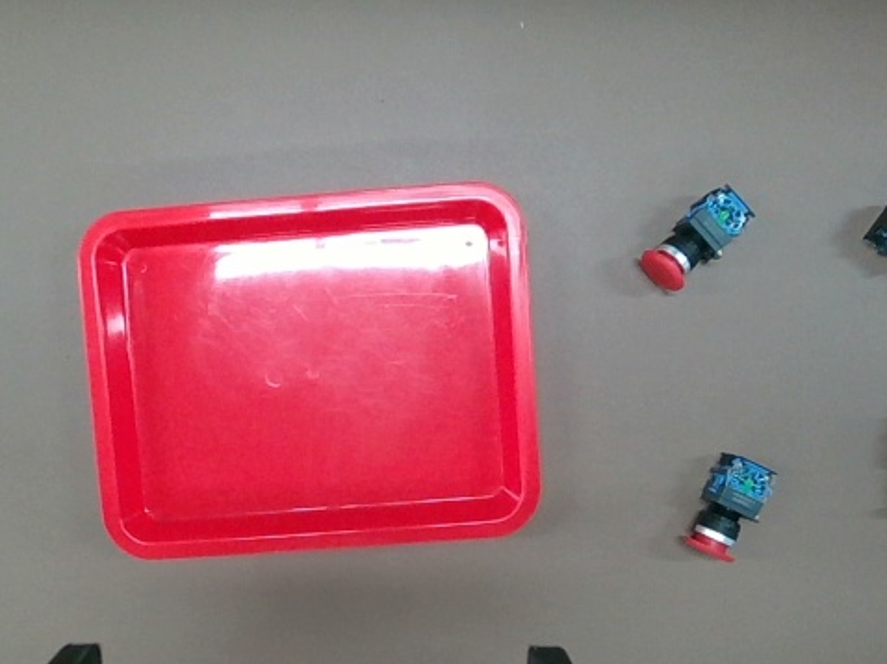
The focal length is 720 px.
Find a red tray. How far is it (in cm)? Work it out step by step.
Location: (312, 362)
Edges: (91, 389), (531, 355)
Apparent size = sqrt((531 - 91)**2 + (389 - 355)**2) = 441 px
Real size ~ 33.0 cm
Depth = focal length * real size / apparent size = 720 * 33.0 / 441 = 53.9 cm
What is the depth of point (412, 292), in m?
0.56
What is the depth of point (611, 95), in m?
0.55
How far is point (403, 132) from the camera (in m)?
0.55
